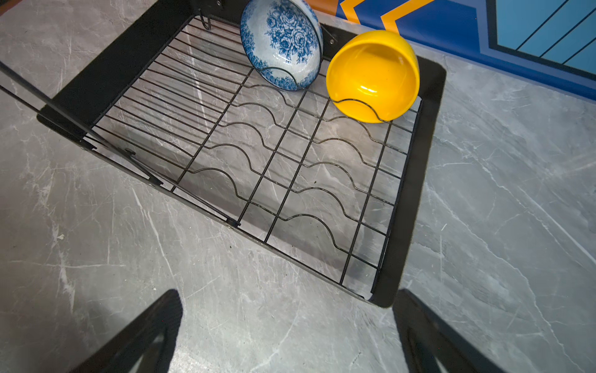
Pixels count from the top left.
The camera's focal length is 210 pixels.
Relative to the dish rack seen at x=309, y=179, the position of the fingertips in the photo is lower.
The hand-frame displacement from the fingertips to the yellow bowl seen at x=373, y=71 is 0.11 meters right, 0.08 meters up and 0.25 meters forward.
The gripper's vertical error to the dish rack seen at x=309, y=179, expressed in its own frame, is 0.04 meters down.
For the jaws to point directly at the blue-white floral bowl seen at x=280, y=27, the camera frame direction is up.
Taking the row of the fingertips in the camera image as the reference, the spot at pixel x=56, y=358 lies below it.
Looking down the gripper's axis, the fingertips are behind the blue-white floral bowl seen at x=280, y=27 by 0.30 meters.
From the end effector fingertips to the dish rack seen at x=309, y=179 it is 0.20 meters.
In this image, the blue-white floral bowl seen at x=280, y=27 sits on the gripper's left.
